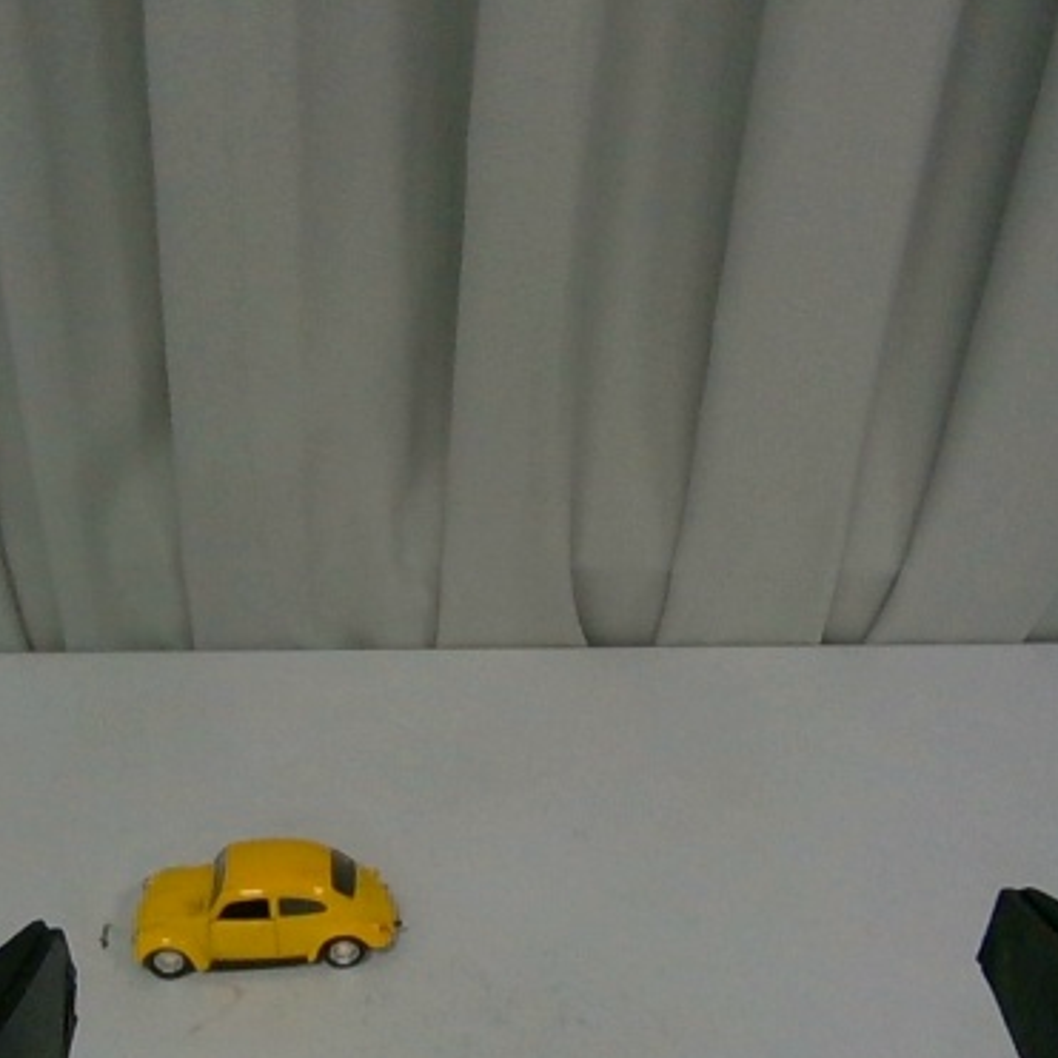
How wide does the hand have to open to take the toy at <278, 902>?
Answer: roughly 4.4 cm
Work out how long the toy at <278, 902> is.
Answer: roughly 9.2 cm
